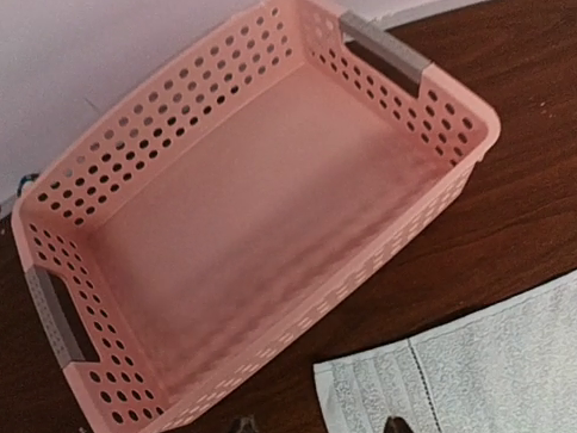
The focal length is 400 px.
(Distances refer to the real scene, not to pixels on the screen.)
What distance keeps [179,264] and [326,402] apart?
15.2 cm

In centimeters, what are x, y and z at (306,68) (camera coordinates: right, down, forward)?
(1.6, -13.6, 35.3)

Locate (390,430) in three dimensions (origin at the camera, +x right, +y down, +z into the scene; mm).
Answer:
(23, 50, 82)

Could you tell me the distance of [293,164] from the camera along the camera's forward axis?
1.040 ft

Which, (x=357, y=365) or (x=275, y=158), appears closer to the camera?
(x=357, y=365)

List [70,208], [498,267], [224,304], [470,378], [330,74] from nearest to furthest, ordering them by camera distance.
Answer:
[470,378] < [498,267] < [224,304] < [70,208] < [330,74]

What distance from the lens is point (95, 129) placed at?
0.278m

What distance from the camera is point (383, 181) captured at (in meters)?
0.294

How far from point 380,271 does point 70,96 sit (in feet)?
1.067

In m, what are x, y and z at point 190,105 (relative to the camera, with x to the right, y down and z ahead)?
(-0.082, -0.092, 0.319)

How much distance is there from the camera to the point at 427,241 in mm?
273

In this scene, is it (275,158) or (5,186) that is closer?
(275,158)

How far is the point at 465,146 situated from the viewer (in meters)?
0.239

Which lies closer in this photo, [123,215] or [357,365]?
[357,365]

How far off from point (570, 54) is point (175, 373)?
457mm

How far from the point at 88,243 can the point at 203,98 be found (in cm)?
16.4

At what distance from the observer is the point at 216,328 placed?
0.918 ft

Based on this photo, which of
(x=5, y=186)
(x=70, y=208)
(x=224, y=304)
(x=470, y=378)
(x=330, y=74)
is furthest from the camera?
(x=5, y=186)

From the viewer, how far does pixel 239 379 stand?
9.57 inches

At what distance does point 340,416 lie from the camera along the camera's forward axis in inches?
9.46

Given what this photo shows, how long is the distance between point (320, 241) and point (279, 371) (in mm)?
97

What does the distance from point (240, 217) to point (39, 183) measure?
164mm

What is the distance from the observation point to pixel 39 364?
0.305m
